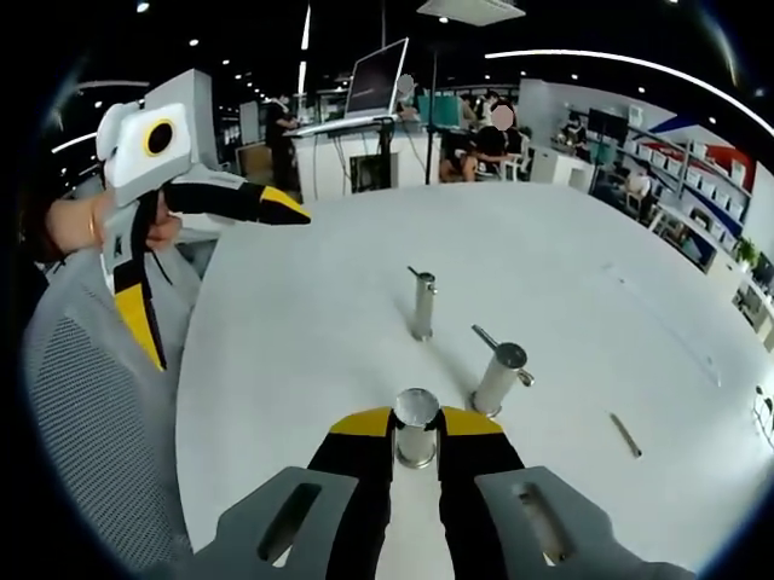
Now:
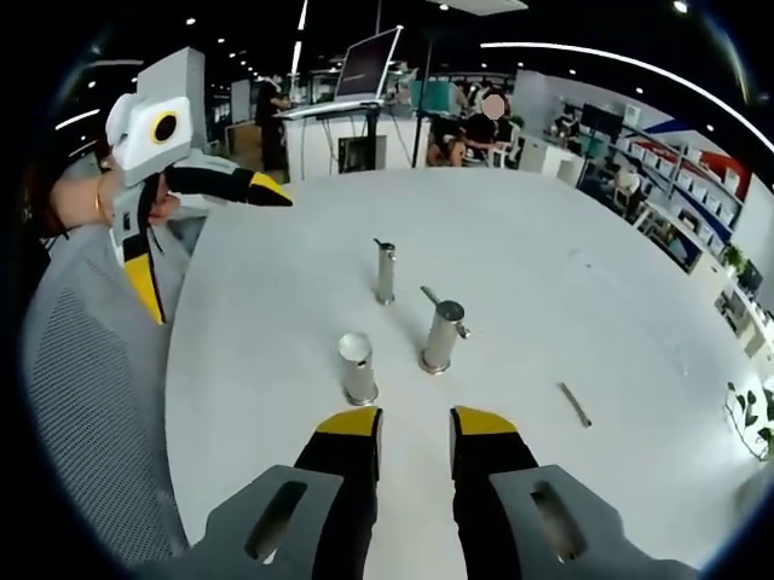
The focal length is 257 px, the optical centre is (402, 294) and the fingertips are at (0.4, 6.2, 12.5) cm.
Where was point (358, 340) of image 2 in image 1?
[420, 399]
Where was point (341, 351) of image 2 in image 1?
[398, 412]
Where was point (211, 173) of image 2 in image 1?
[216, 189]
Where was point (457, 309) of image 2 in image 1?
[519, 353]
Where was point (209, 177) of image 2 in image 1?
[214, 193]
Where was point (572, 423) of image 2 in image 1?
[623, 453]
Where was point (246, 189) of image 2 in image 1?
[256, 205]
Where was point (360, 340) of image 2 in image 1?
[423, 399]
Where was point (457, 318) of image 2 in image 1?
[520, 364]
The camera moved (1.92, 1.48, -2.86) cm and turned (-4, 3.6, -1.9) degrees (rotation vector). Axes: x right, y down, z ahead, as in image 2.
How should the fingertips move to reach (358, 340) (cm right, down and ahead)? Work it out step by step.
In image 1: (420, 399)
Lens distortion: too large to triangulate
Depth: about 14.0 cm
Right of the camera = (x - centre x) * depth / focal length = (358 - 402) * 14.0 / 257 = -2.4 cm
Down from the camera = (y - centre y) * depth / focal length = (340 - 294) * 14.0 / 257 = 2.5 cm
From the fingertips = (right, down, depth) - fingertips = (-2.4, 2.5, 14.0) - (0.4, 6.2, 12.5) = (-2.8, -3.7, 1.5) cm
Between the fingers? no
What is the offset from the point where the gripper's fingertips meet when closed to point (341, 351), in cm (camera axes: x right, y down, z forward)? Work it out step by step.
In image 1: (398, 412)
Lens distortion: too large to triangulate
Depth: about 13.6 cm
Right of the camera = (x - centre x) * depth / focal length = (341 - 402) * 13.6 / 257 = -3.2 cm
Down from the camera = (y - centre y) * depth / focal length = (351 - 294) * 13.6 / 257 = 3.0 cm
From the fingertips = (right, down, depth) - fingertips = (-3.2, 3.0, 13.6) - (0.4, 6.2, 12.5) = (-3.6, -3.2, 1.1) cm
Between the fingers? no
